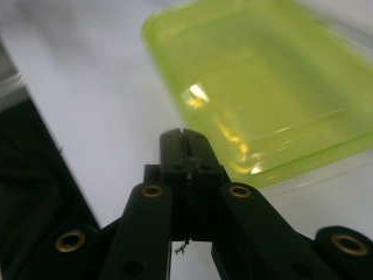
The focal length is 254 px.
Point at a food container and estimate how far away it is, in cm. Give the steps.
Pixel: (282, 82)
Edge pixels: (179, 111), (354, 49)
Apparent size = sqrt((354 - 179)^2 + (111 - 49)^2) = 186 px
True size: about 15.7 cm
Distance = focal length * true size / apparent size = 254 * 15.7 / 186 = 21.4 cm
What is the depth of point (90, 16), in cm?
29.1
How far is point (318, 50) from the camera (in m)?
0.216
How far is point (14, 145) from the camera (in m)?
0.204
